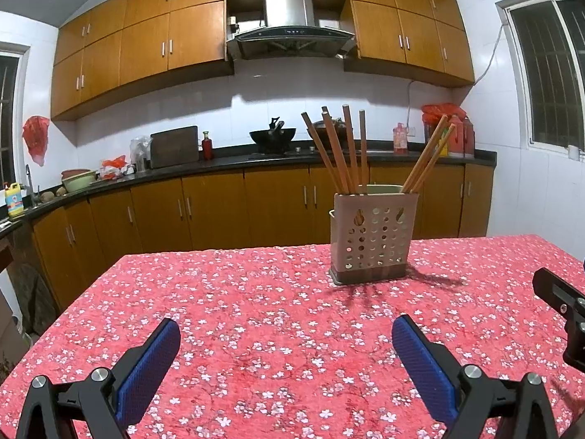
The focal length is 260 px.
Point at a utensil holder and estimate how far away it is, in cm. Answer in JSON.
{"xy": [373, 224], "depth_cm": 35.6}
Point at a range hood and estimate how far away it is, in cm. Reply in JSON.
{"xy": [290, 32], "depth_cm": 120.8}
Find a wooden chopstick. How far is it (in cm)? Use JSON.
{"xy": [318, 145], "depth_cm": 31.0}
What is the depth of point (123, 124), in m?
1.706
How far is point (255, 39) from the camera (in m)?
1.237
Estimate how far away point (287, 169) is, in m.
1.425
